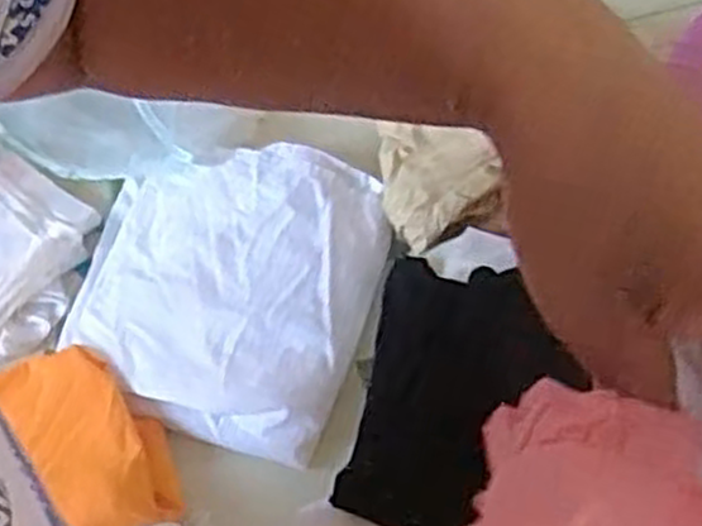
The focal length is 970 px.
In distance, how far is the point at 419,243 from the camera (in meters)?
0.61

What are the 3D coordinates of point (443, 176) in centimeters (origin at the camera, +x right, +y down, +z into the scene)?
(6.0, -5.7, 63.4)

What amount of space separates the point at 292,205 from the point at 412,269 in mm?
94

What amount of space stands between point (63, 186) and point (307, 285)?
199mm

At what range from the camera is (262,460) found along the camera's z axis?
1.876 ft

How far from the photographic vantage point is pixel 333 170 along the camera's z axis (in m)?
0.66

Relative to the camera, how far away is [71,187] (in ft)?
2.20

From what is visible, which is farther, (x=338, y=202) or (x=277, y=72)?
(x=338, y=202)

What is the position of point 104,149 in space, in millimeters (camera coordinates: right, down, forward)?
(-173, -79, 674)

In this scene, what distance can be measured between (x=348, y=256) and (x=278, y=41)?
0.31m

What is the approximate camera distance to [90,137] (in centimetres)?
67.5

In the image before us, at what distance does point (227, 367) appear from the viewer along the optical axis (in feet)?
1.88

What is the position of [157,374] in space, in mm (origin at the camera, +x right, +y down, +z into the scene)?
(-114, 66, 566)

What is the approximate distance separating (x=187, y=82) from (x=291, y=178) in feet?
1.01

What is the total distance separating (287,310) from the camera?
0.59 metres

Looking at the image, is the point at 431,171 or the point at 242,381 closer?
the point at 242,381

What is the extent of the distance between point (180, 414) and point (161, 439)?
2.0 centimetres

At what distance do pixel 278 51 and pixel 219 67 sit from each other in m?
0.03

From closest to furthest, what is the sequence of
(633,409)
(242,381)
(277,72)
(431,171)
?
(633,409) → (277,72) → (242,381) → (431,171)

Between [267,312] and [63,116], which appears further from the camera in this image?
[63,116]

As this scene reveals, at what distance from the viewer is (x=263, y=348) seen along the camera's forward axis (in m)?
0.58

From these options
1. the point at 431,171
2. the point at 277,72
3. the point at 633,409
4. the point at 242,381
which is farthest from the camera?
the point at 431,171

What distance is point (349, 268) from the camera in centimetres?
61.0
